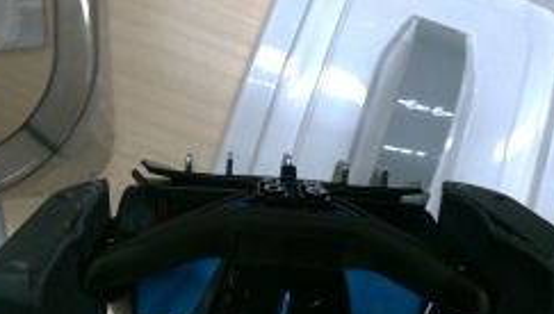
**Identify the one closer to the camera: the spot at column 450, row 71 or the white lid at column 479, row 78.
A) the white lid at column 479, row 78
B) the spot at column 450, row 71**
B) the spot at column 450, row 71

**Measure the spot at column 87, row 133 to the spot at column 74, row 130, straight line. Give it in centimetres.**
0.7 centimeters

**From where this photo was taken, how far away is the spot at column 71, row 199?
A) 64.8 centimeters
B) 8.6 centimeters
C) 16.8 centimeters
D) 33.0 centimeters**
B) 8.6 centimeters

**Report the depth value at the spot at column 62, row 51.
A) 34.6 centimeters
B) 48.9 centimeters
C) 24.5 centimeters
D) 69.2 centimeters**
C) 24.5 centimeters

**Which sits in front relative to the camera, the spot at column 87, row 133 or the spot at column 108, row 283?
A) the spot at column 108, row 283
B) the spot at column 87, row 133**
A) the spot at column 108, row 283

**Tell me the distance from the viewpoint to the spot at column 459, row 44.
A) 23.8 centimeters
B) 44.7 centimeters**
A) 23.8 centimeters

